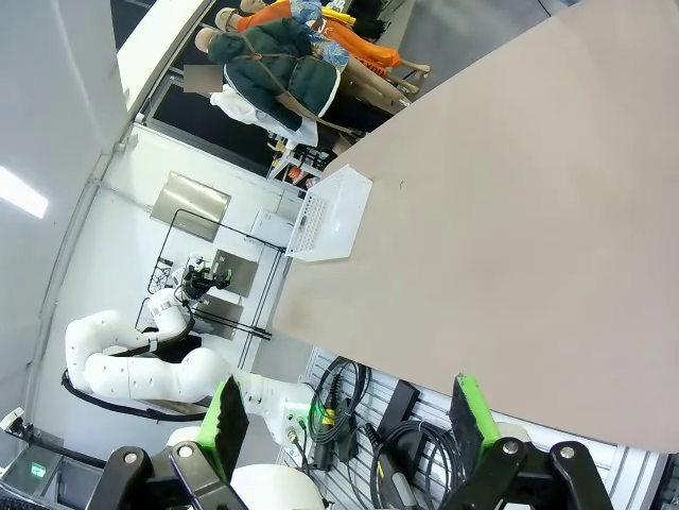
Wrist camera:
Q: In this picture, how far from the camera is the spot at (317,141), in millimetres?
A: Somewhere near 2628 mm.
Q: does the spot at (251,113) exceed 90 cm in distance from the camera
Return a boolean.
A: true
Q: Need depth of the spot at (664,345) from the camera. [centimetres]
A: Estimated at 22.6 cm.
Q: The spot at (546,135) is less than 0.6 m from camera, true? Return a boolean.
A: true
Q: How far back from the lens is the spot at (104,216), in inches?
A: About 146.0 in.
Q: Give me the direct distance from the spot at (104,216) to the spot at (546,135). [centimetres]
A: Straight line: 440.7 cm.
